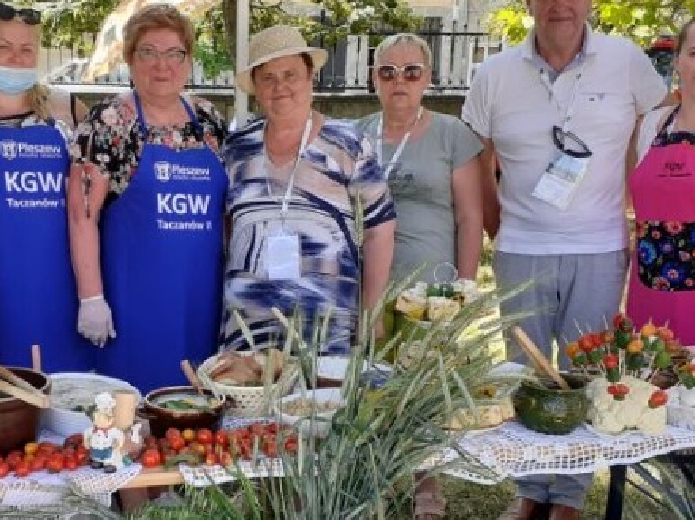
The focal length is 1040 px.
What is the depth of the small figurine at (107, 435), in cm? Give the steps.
Opposite edges: (121, 390), (107, 470)
Physical size parallel to the image plane ≈ 16.6 cm
Size in the image = √((121 − 107)² + (470 − 390)²) = 81 px
Distance from the camera = focal length × physical size ÷ size in the image = 1040 × 16.6 ÷ 81 = 213.1 cm
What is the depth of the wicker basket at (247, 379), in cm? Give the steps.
Opposite edges: (200, 382), (297, 376)
Physical size parallel to the image plane ≈ 22.2 cm
Size in the image = √((297 − 200)² + (382 − 376)²) = 97 px
Distance from the camera = focal length × physical size ÷ size in the image = 1040 × 22.2 ÷ 97 = 238.0 cm
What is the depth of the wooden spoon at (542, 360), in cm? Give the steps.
Opposite edges: (510, 328), (568, 389)
Physical size parallel to the image plane ≈ 19.3 cm
Size in the image = √((568 − 510)² + (389 − 328)²) = 84 px
Distance from the camera = focal length × physical size ÷ size in the image = 1040 × 19.3 ÷ 84 = 239.0 cm
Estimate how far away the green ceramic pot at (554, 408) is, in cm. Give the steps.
Opposite edges: (513, 404), (587, 404)
Physical size parallel to the image plane ≈ 16.8 cm
Size in the image = 587 − 513 = 74 px
Distance from the camera = focal length × physical size ÷ size in the image = 1040 × 16.8 ÷ 74 = 236.1 cm
